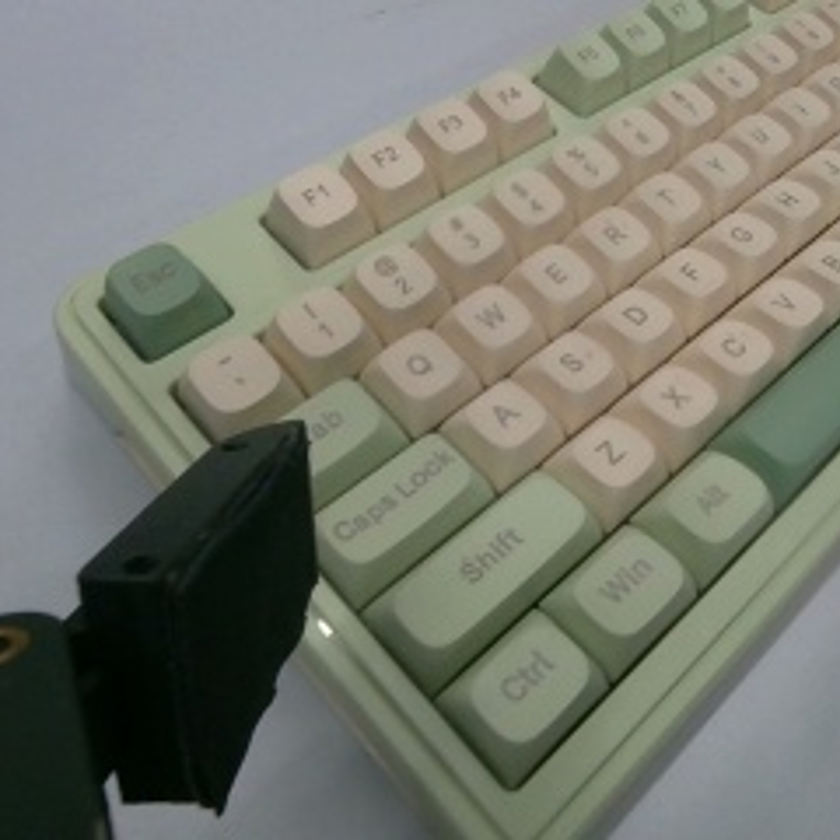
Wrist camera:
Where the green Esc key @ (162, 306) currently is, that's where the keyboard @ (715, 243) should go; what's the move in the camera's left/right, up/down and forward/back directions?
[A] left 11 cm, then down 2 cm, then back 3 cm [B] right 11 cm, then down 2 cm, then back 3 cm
[A]
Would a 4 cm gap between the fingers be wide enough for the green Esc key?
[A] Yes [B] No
[A]
